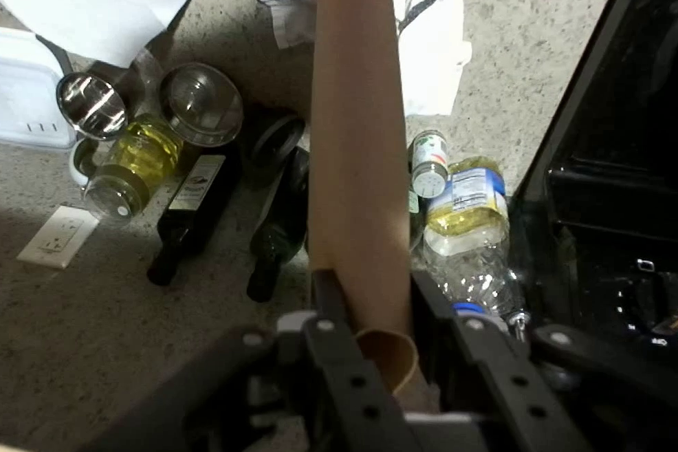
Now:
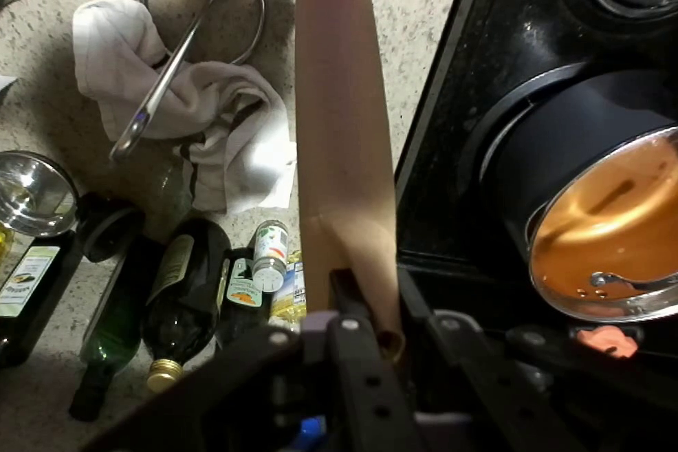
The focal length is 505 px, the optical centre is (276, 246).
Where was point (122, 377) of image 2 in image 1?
[287, 271]
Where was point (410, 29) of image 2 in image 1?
out of view
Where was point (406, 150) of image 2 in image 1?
[592, 43]
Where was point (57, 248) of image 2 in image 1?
[223, 157]
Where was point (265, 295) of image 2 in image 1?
[422, 202]
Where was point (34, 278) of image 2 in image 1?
[206, 180]
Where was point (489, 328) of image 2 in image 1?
[677, 240]
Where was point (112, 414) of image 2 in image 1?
[279, 301]
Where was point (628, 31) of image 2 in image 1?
out of view
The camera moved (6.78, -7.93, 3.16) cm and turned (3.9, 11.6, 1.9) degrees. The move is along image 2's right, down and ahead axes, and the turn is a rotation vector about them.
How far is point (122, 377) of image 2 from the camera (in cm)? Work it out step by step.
Match in image 1: (287, 271)
Lens distortion: small
With the camera's turn undone = (287, 271) rotated by (-3.9, -11.6, -1.9) degrees = (185, 308)
Shift in y = 308 - 377 = -69 px
Pixels from centre = 308 - 246 = 62 px
Depth = (focal length × move down - pixels from centre × move ahead) / shift = (505 × (-7.93) - 62 × 3.16) / (-69) = (-4004.65 - 195.92) / (-69) = -4200.57 / (-69) = 60.9 cm
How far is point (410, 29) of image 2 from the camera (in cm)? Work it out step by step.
Match in image 1: out of view, so can't triangulate
Depth ≈ 53.7 cm
